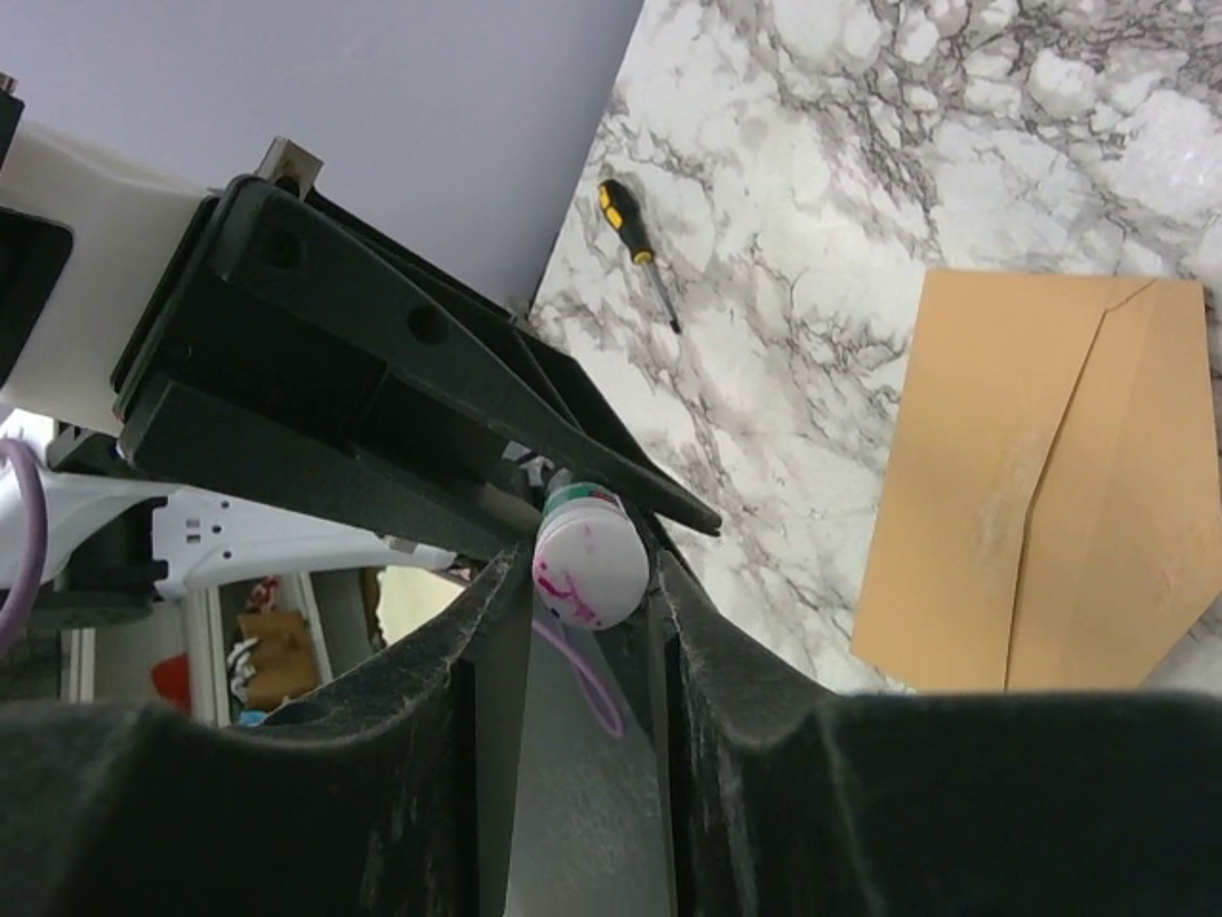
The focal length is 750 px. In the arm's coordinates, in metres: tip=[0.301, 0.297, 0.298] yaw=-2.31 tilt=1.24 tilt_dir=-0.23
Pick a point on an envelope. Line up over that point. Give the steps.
Envelope: pixel (1045, 549)
Going straight down, the gripper lands at: (1158, 541)
Error right in the picture ≈ -0.048 m
Error up in the picture ≈ -0.003 m
Picture right, in the arm's axes = (cos(yaw), sin(yaw)) = (cos(-2.31), sin(-2.31)) = (-0.674, -0.739)
Picture up, in the arm's axes = (-sin(yaw), cos(yaw)) = (0.739, -0.674)
Move = error right × picture right + error up × picture up = -0.048 × (-0.674, -0.739) + (-0.003) × (0.739, -0.674) = (0.030, 0.037) m
Goal = tip + move = (0.301, 0.297) + (0.030, 0.037) = (0.331, 0.334) m
Length of the move = √(0.030² + 0.037²) = 0.048 m
Already lined up (within 0.02 m)? 0.048 ≥ 0.02, so no
